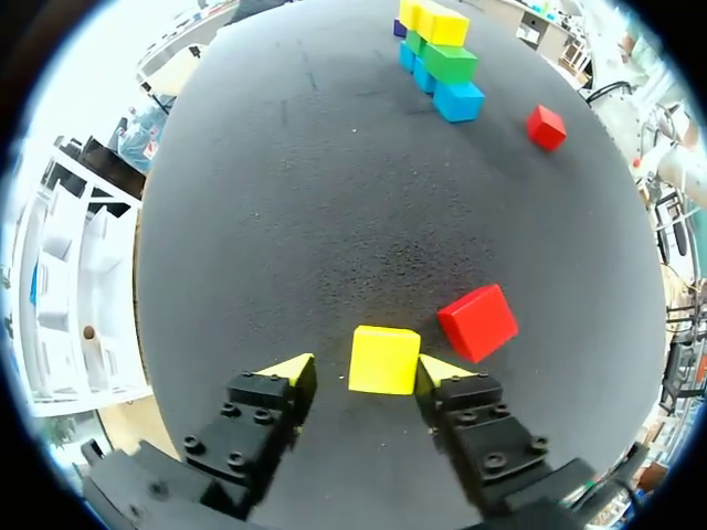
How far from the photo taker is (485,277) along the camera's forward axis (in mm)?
137

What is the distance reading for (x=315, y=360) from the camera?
13.3 cm

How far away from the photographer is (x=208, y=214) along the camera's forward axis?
155mm

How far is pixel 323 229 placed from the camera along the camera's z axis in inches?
5.79

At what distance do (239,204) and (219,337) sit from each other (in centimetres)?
9.9

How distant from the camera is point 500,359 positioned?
0.414ft

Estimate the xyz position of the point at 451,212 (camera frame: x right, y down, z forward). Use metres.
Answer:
(0.058, -0.039, 0.145)

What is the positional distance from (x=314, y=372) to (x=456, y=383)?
7.0 centimetres

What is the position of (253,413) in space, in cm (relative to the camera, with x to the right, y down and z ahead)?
(-3.7, 4.8, 6.1)

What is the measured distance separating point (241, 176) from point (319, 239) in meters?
0.092

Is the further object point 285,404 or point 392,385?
point 392,385

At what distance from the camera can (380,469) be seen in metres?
0.115

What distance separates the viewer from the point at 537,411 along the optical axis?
0.115 metres

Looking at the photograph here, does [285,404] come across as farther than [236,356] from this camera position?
No

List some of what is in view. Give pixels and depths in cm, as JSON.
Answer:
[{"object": "loose yellow cube", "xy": [386, 358], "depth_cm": 10.3}]

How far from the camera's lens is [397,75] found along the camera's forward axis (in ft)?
0.576

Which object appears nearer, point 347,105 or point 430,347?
point 430,347

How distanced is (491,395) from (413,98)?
0.226 m
